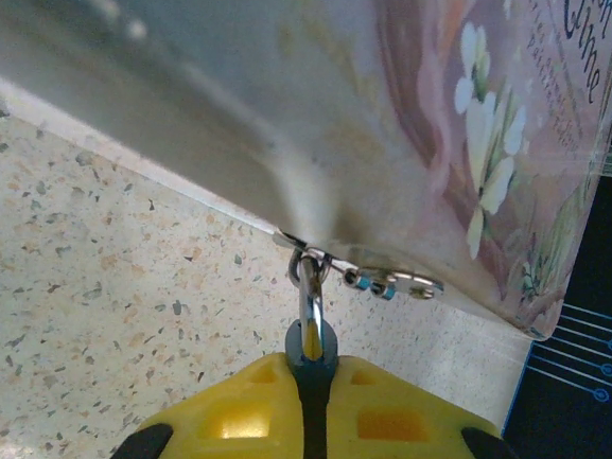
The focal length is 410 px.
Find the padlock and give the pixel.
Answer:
(312, 349)

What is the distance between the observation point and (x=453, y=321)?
0.320 meters

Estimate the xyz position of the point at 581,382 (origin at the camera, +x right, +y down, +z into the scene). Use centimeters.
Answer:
(39.8, 22.0, 58.6)

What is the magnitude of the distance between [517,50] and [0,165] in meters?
0.106

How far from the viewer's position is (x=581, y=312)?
622 mm

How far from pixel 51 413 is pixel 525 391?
2.221ft

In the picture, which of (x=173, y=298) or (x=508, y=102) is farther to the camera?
(x=173, y=298)

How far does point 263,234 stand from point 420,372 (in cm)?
19.7

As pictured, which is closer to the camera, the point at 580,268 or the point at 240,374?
the point at 240,374

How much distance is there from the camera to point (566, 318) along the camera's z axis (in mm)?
629

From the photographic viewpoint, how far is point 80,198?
103mm

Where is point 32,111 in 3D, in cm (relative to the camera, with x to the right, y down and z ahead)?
(-6.0, -2.6, 9.1)

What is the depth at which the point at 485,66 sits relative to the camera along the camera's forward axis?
2.44 inches

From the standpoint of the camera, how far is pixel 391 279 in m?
0.069

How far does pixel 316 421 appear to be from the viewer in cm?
7.3

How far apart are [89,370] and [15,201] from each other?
0.164ft

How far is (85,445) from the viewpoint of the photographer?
0.117m

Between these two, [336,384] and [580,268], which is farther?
[580,268]
